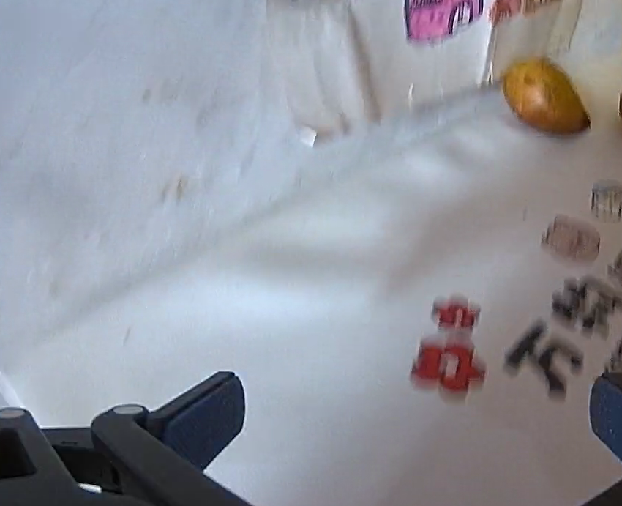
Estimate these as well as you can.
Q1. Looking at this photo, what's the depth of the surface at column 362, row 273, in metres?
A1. That's 0.26 meters.

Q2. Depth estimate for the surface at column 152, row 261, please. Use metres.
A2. The camera is 0.26 meters from the surface at column 152, row 261.

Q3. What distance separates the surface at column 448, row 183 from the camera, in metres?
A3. Its depth is about 0.32 meters.

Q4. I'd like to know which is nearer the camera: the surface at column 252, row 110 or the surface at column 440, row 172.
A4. The closer one is the surface at column 252, row 110.

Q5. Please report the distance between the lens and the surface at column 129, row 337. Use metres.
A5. Close to 0.23 meters.

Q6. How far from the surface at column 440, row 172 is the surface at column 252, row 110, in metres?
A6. Best guess: 0.13 meters.

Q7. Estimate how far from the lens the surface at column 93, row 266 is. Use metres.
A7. I'd estimate 0.24 meters.

